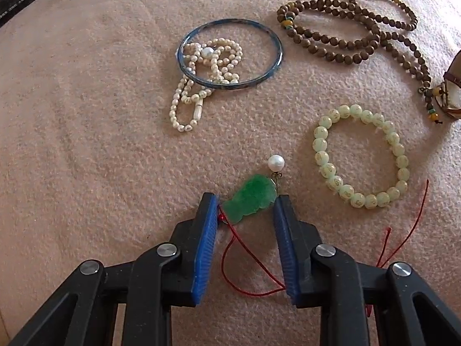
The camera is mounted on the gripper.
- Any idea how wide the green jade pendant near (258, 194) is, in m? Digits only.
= 0.014
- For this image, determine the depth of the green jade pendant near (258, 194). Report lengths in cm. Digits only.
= 12.1
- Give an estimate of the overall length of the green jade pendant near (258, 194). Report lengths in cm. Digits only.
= 2.8
